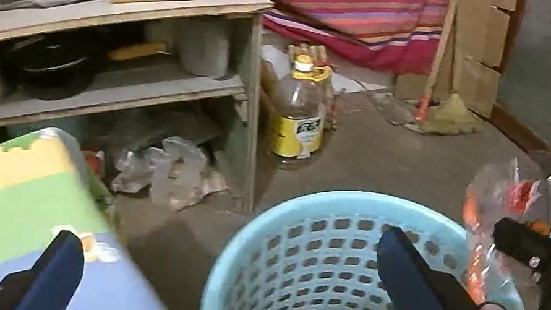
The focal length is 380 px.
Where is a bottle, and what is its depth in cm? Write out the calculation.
Pixel: (298, 120)
Edge pixels: (295, 165), (302, 54)
Span in pixels = sqrt((302 - 295)^2 + (165 - 54)^2) = 111 px
True span ≈ 32.6 cm
Distance from the camera = focal length * true span / span in pixels = 380 * 32.6 / 111 = 111.6 cm
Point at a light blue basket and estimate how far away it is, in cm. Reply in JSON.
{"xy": [298, 271], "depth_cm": 35.0}
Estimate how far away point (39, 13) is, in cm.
62.1
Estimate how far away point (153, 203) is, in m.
0.993
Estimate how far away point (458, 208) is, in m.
1.002
